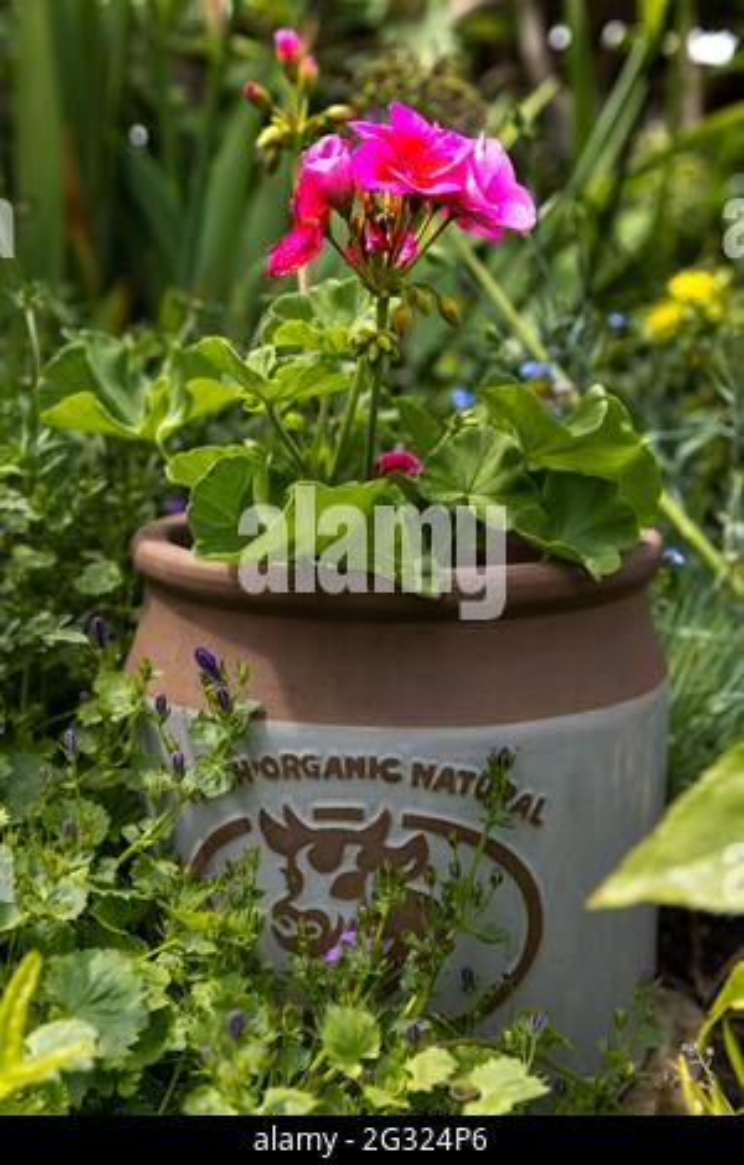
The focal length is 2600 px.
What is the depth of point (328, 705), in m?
0.94
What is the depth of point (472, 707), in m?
0.94
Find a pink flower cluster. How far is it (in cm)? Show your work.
Position in the image: (400, 194)
Edge pixels: (293, 211), (514, 174)
Span in pixels = √((514 - 293)² + (211 - 174)²) = 224 px
True span ≈ 7.9 cm
Distance from the camera = focal length · true span / span in pixels = 2600 · 7.9 / 224 = 91.7 cm
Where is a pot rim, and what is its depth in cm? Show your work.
Position in the image: (519, 583)
Edge pixels: (137, 568), (638, 588)
Span in pixels = √((638 - 137)² + (588 - 568)²) = 501 px
True span ≈ 18.4 cm
Distance from the camera = focal length · true span / span in pixels = 2600 · 18.4 / 501 = 95.5 cm
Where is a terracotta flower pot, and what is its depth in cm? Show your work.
Position in the image: (427, 754)
Edge pixels: (145, 606), (651, 913)
Span in pixels = √((651 - 145)² + (913 - 606)²) = 592 px
True span ≈ 21.7 cm
Distance from the camera = focal length · true span / span in pixels = 2600 · 21.7 / 592 = 95.3 cm
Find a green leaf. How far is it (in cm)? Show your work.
Position in the image: (125, 390)
Edge pixels: (40, 385), (236, 397)
Span in pixels = √((236 - 40)² + (397 - 385)²) = 196 px
True span ≈ 7.8 cm
Distance from the camera = focal length · true span / span in pixels = 2600 · 7.8 / 196 = 103.5 cm
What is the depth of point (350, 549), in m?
0.92
